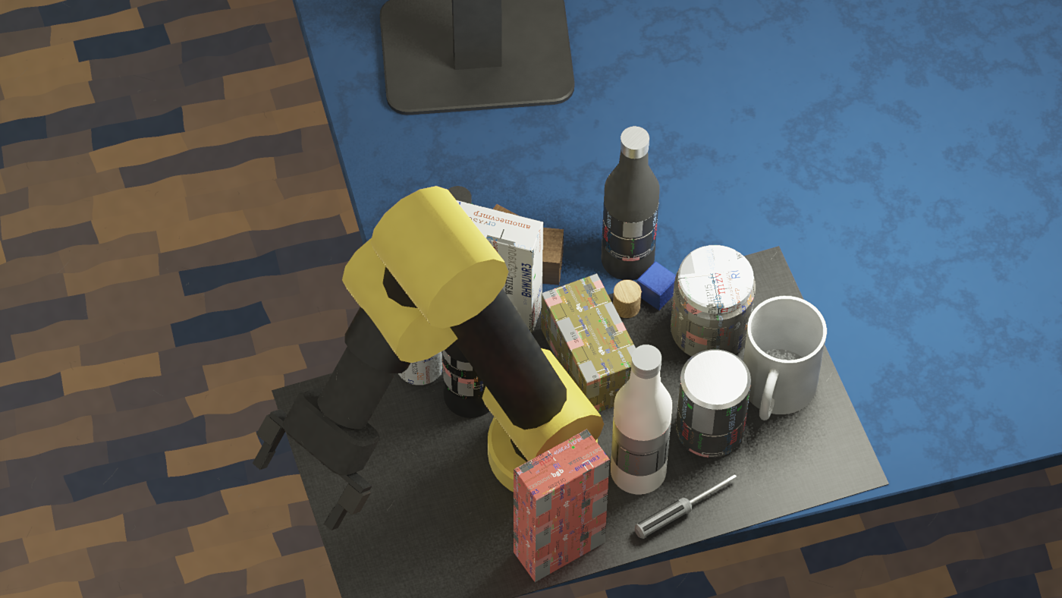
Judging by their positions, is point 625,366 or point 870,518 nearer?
point 625,366

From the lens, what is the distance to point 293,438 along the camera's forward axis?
2829mm

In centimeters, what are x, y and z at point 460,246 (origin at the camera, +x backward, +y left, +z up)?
(-264.1, 6.4, 4.8)

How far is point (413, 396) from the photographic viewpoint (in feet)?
10.39

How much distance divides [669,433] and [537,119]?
50.0cm

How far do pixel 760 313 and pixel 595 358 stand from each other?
183mm

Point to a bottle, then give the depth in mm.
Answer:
(630, 209), 3134 mm

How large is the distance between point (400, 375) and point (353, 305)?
0.94m

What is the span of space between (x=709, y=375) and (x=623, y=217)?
212 mm

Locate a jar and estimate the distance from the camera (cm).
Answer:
[712,300], 310.4 cm

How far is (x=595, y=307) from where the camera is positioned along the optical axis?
314.3 cm

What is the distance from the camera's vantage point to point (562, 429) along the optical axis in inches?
117.99

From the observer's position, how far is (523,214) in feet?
10.82

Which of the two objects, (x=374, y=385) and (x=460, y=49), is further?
(x=460, y=49)

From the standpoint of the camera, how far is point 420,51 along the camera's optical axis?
11.188 ft

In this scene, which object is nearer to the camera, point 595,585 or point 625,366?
point 625,366

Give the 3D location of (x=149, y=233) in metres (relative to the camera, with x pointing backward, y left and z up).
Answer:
(-4.165, 0.547, 0.094)

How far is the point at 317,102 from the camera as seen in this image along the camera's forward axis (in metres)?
4.29

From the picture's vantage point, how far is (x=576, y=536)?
118.78 inches
